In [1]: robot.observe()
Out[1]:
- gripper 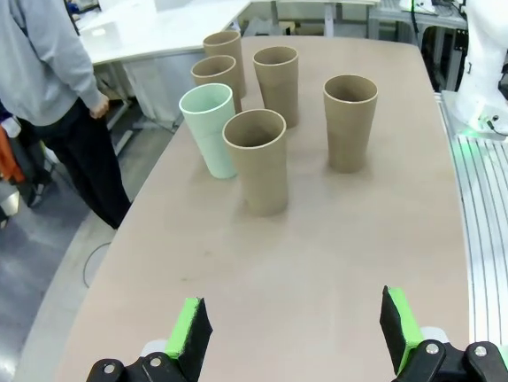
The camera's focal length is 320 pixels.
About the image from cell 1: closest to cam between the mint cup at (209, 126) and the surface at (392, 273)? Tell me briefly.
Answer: The surface at (392, 273), I think.
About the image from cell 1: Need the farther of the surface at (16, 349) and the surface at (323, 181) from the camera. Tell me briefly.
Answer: The surface at (16, 349) is more distant.
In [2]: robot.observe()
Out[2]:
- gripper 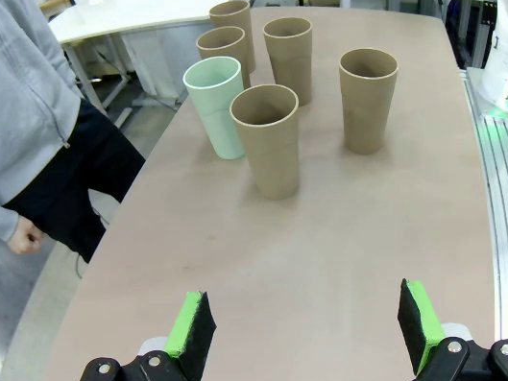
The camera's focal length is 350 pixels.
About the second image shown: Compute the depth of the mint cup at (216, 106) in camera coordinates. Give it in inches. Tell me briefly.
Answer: About 19.8 in from the camera.
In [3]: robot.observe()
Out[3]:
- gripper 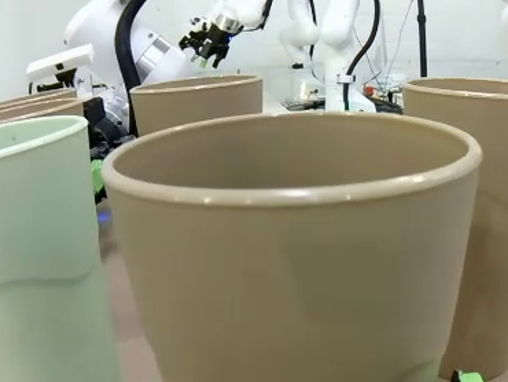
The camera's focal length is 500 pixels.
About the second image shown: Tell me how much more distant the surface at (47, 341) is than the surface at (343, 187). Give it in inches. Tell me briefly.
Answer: Around 33.6 in deeper.
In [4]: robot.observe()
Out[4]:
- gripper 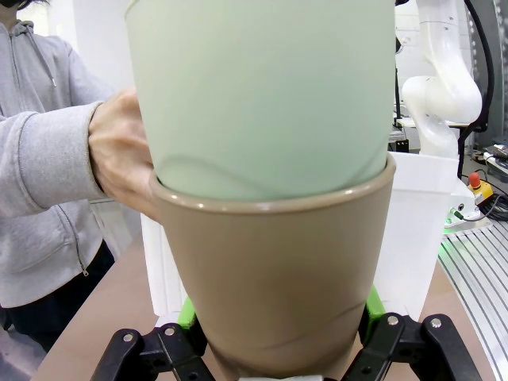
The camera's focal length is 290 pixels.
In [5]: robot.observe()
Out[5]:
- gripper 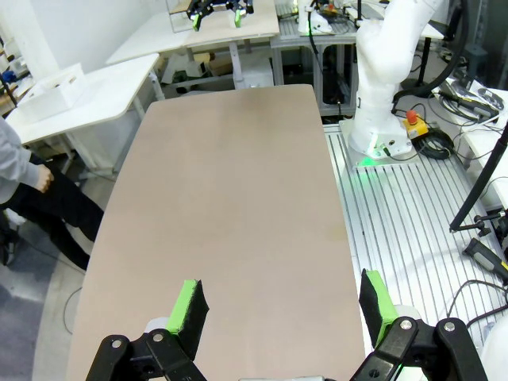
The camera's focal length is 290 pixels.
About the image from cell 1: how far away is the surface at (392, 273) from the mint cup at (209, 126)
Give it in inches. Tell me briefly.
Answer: Best guess: 14.1 in.
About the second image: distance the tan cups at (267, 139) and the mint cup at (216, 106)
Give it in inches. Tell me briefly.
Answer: Around 4.9 in, point to point.
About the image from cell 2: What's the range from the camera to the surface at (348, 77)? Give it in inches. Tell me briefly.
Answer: I'd say 17.7 in.
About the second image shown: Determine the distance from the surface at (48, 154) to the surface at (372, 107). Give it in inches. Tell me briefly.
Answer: I get 26.0 in.
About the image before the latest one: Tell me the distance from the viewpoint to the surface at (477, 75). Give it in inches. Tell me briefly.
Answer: Depth: 114.5 in.
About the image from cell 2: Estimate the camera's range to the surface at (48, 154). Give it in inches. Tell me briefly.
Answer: 26.7 in or so.
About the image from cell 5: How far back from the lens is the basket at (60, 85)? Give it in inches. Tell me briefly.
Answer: I'd say 42.1 in.
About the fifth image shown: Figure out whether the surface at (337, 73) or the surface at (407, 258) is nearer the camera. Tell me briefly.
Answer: The surface at (407, 258) is nearer.
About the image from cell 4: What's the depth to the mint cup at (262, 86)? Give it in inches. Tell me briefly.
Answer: Maybe 2.3 in.
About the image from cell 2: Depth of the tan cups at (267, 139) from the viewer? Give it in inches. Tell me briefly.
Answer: 16.6 in, roughly.
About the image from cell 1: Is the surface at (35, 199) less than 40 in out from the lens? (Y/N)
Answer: N.
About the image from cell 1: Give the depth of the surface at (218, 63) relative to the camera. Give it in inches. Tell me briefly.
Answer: 23.9 in or so.
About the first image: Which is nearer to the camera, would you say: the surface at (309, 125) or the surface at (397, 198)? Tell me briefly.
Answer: It looks like the surface at (397, 198) is nearer.
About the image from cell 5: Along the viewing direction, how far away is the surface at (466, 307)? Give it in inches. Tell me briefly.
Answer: The depth is 21.3 in.
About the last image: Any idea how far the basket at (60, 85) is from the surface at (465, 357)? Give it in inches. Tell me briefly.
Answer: The distance is about 59.9 in.
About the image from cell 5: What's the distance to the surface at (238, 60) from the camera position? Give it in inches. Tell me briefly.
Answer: Its depth is about 71.6 in.
